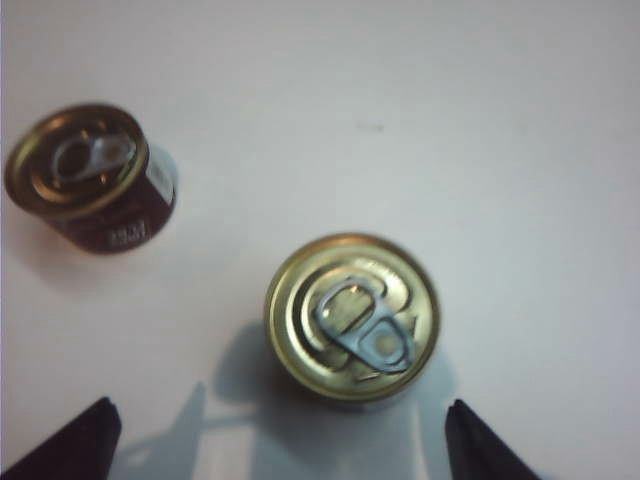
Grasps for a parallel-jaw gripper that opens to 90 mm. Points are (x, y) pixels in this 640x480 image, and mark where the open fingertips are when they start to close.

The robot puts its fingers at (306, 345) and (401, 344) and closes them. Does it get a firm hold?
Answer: No

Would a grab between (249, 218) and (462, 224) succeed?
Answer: No

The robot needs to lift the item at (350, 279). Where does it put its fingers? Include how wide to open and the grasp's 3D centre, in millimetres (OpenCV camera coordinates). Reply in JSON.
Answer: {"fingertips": [[248, 347], [459, 323]], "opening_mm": 77, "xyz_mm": [10, 35, 165]}

